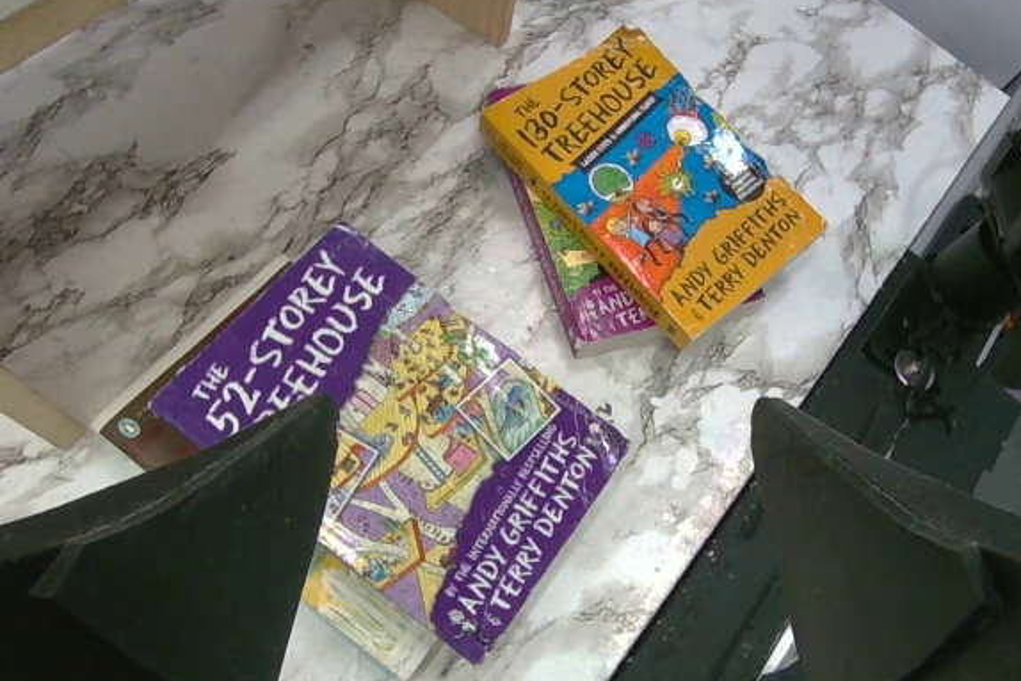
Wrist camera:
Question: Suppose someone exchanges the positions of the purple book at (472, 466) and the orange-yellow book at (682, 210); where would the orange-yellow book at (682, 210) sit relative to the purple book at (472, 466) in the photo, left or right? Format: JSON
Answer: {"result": "left"}

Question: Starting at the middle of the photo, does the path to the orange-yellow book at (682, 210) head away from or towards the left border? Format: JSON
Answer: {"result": "away from"}

